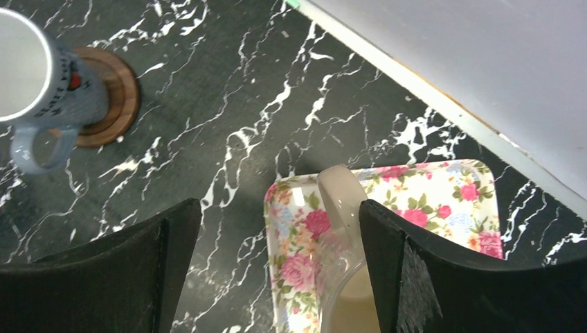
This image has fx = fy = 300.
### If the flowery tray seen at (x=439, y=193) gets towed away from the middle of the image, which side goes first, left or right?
right

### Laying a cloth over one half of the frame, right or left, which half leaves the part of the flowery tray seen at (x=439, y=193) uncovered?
left

